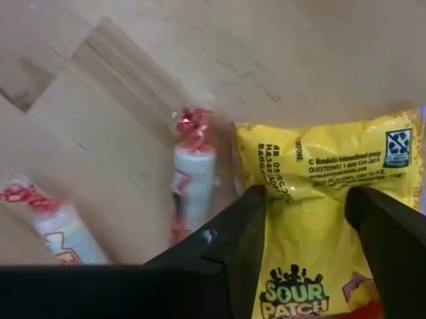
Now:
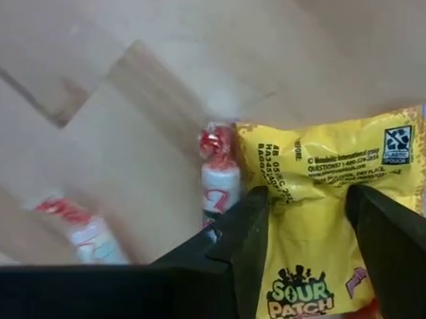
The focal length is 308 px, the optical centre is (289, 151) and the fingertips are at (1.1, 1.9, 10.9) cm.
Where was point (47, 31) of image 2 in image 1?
out of view
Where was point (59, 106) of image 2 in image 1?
[21, 88]
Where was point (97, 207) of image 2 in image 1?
[66, 194]
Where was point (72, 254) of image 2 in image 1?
[40, 243]
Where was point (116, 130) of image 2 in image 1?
[83, 113]
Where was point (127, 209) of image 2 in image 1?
[98, 196]
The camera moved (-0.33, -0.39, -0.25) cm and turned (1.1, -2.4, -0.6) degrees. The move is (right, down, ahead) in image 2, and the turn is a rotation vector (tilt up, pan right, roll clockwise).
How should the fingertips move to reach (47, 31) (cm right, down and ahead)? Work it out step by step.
Same point in image 1: out of view, so can't triangulate
Depth by eye ≈ 9.8 cm
Right of the camera = (x − centre x) × depth / focal length = (47 − 289) × 9.8 / 308 = -7.7 cm
Down from the camera = (y − centre y) × depth / focal length = (31 − 151) × 9.8 / 308 = -3.8 cm
Offset = (right, down, depth) − fingertips = (-7.7, -3.8, 9.8) − (1.1, 1.9, 10.9) = (-8.8, -5.7, -1.1) cm
Between the fingers? no
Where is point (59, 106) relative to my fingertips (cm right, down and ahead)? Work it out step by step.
Same point in image 1: (21, 88)
Lens distortion: small
Corrected for the turn = (21, 88) rotated by (-1.1, 2.4, 0.6) degrees = (44, 94)
Parallax in x = 44 − 59 = -15 px
Pixels from centre = 44 − 289 = -245 px
Depth = (focal length × move right − pixels from centre × move ahead) / parallax = (308 × (-0.33) − (-245) × (-0.25)) / (-15) = (-101.64 − 61.25) / (-15) = -162.89 / (-15) = 10.9 cm
Right of the camera ≈ -8.3 cm
Down from the camera ≈ -1.6 cm
Offset = (right, down, depth) − fingertips = (-8.3, -1.6, 10.9) − (1.1, 1.9, 10.9) = (-9.4, -3.5, 0.0) cm
Between the fingers? no
